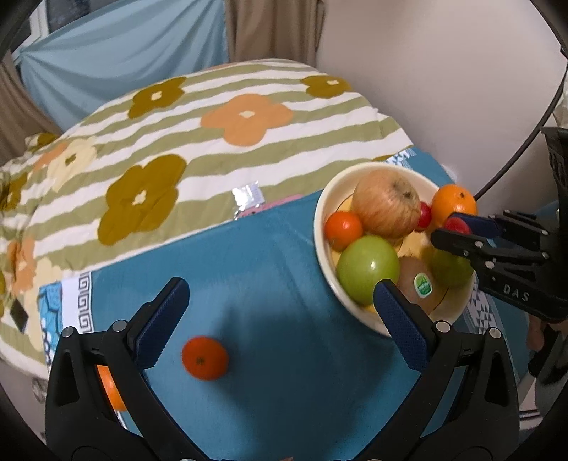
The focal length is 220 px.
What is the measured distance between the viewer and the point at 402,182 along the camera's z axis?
0.19 m

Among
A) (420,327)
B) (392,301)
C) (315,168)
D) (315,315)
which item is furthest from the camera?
(315,168)

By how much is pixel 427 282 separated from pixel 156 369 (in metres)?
0.26

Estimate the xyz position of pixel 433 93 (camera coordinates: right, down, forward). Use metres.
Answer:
(0.567, -0.468, 0.576)

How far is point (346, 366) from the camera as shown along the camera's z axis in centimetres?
15.4

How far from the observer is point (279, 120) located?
635 mm

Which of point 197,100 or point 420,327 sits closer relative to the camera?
point 420,327

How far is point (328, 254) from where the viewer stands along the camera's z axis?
0.639 feet

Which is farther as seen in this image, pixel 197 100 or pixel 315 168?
pixel 197 100

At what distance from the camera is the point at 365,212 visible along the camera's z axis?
0.602 feet

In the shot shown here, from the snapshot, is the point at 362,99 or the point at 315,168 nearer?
the point at 315,168

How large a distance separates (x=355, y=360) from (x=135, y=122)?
926 mm

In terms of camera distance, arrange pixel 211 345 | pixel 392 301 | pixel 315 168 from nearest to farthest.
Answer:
pixel 392 301 < pixel 211 345 < pixel 315 168

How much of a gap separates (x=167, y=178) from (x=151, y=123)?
323 mm

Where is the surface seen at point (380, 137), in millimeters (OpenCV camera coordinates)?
(304, -249, 601)

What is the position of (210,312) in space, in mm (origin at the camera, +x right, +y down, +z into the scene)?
(-65, 86, 178)

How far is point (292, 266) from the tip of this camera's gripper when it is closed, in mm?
77

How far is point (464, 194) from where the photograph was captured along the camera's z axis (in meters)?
0.17

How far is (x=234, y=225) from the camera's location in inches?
9.06

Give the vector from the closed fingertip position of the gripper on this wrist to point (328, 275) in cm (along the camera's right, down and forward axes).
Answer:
(3.6, 1.1, 3.5)

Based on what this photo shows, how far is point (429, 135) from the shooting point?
0.69 meters

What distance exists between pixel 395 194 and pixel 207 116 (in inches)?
25.46

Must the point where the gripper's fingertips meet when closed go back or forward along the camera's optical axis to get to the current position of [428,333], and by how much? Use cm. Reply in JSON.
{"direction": "back", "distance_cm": 7.1}

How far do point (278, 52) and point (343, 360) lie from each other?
58.12 inches

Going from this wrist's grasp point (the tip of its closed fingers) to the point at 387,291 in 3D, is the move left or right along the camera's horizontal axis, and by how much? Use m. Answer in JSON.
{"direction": "right", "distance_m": 0.050}

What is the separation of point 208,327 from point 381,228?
0.18 metres

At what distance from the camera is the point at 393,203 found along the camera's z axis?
0.17 metres
